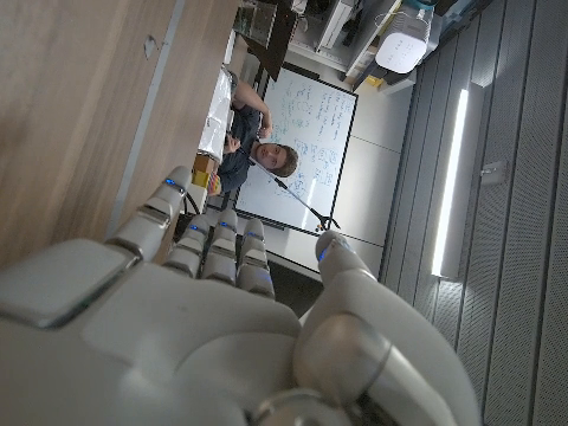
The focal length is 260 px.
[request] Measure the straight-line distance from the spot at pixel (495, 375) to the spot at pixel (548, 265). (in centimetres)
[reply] 54.5 cm
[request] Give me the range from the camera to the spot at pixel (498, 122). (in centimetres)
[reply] 174.0 cm
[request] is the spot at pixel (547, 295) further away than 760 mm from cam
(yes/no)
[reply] Yes
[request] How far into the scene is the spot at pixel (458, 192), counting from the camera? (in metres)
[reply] 1.774 m
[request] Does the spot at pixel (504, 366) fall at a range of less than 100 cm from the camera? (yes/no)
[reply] No
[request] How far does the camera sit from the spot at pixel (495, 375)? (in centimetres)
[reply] 132.4 cm
